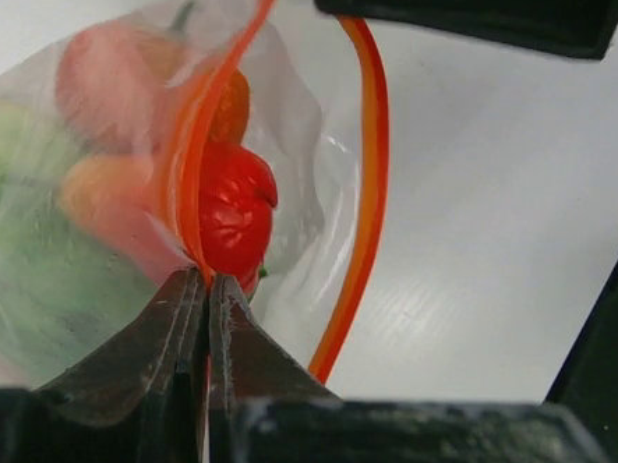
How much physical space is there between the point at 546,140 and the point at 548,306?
149 mm

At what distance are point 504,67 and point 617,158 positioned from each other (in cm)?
12.2

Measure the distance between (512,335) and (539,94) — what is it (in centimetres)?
22.9

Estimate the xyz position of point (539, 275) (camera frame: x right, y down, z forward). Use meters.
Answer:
(0.163, 0.031, 0.463)

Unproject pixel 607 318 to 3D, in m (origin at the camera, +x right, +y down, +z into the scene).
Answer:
(0.211, 0.062, 0.465)

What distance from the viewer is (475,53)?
540 millimetres

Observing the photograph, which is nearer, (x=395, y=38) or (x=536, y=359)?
(x=536, y=359)

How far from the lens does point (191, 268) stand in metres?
0.145

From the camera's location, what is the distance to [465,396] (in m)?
0.399

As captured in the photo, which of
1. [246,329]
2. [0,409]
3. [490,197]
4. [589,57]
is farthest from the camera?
[490,197]

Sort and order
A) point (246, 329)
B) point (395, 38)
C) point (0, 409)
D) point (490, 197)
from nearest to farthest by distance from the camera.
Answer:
point (0, 409) → point (246, 329) → point (490, 197) → point (395, 38)

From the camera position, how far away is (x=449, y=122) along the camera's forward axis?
0.494m

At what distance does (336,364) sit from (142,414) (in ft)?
1.033

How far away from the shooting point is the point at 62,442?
4.0cm

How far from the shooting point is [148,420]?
0.066 m

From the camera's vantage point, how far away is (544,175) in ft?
1.669

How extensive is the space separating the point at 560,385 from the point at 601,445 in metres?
0.042

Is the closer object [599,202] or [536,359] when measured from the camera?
[536,359]

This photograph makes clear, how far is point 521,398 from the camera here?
41.4 cm

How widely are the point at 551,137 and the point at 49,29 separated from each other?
406 millimetres

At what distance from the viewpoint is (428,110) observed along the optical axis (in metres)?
0.490

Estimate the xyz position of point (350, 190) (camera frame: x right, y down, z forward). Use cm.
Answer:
(2.7, -2.9, 43.1)

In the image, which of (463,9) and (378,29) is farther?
(378,29)
